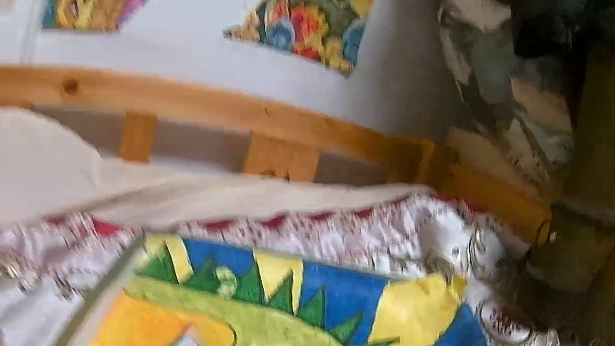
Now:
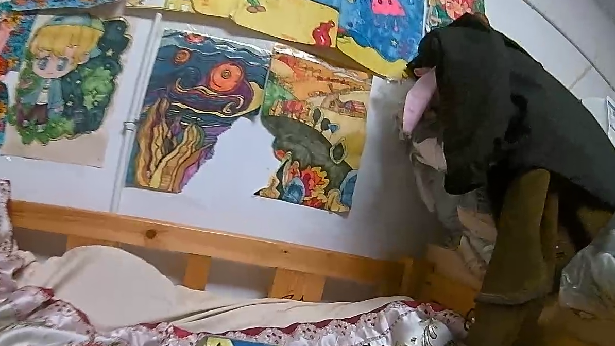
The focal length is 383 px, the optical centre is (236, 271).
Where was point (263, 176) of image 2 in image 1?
[238, 13]
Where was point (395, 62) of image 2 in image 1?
out of view
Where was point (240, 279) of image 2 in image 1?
[200, 149]
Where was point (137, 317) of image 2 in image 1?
[40, 206]
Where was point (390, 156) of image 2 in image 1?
[410, 7]
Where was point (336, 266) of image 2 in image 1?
[334, 138]
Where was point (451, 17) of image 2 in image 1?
out of view
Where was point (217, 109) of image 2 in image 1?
out of view
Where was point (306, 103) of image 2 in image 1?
out of view
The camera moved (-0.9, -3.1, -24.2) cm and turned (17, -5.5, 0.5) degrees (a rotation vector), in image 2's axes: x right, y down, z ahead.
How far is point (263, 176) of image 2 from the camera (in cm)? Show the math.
Same point in image 1: (238, 13)
Lens distortion: too large to triangulate
Depth by eye: about 83.2 cm
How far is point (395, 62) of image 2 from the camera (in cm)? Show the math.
Same point in image 1: out of view, so can't triangulate
Depth by eye: about 80.8 cm
